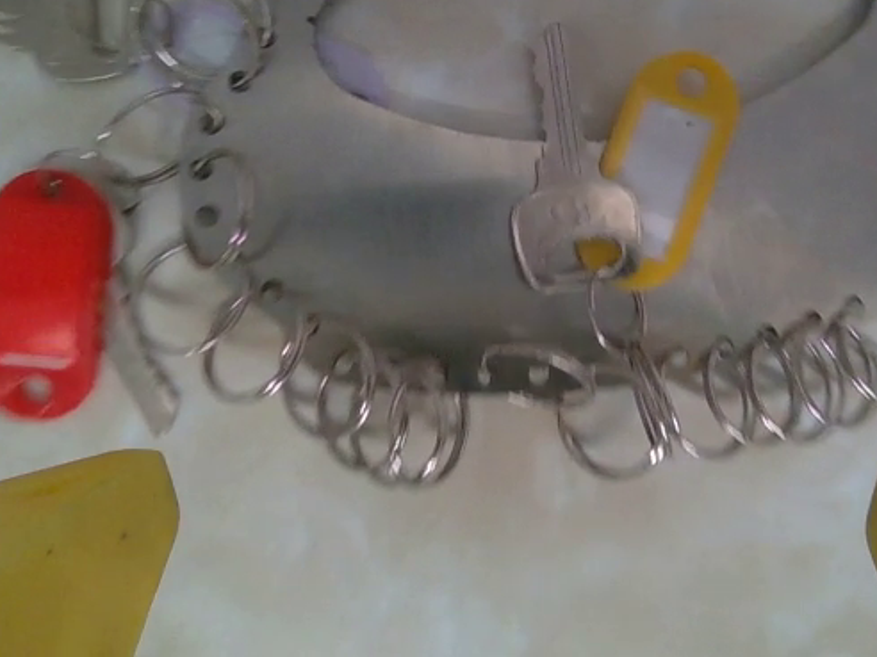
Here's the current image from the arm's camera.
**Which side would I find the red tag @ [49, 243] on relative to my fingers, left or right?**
left

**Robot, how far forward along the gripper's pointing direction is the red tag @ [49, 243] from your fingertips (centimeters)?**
4.7

